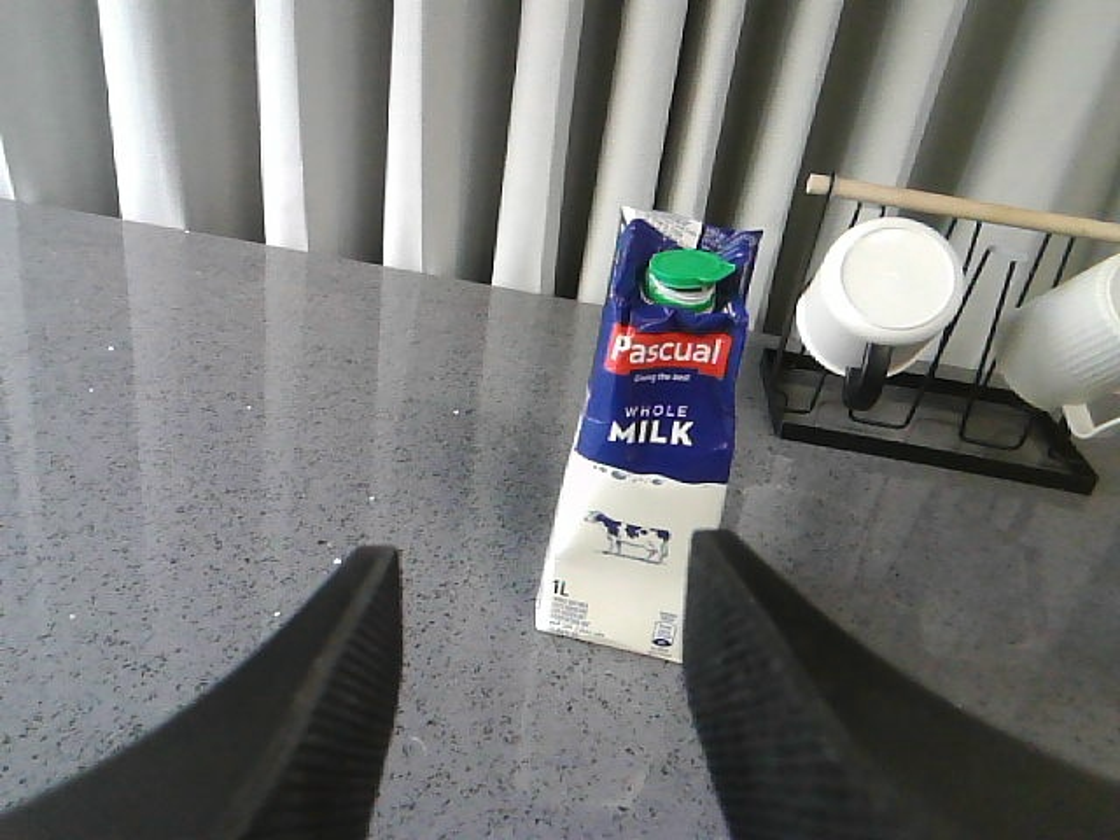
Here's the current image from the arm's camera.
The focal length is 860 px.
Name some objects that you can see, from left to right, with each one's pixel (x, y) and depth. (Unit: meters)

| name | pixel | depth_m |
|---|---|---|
| blue milk carton | [650, 457] | 0.359 |
| white mug | [886, 287] | 0.543 |
| black metal dish rack | [965, 422] | 0.664 |
| white mug | [1061, 349] | 0.564 |

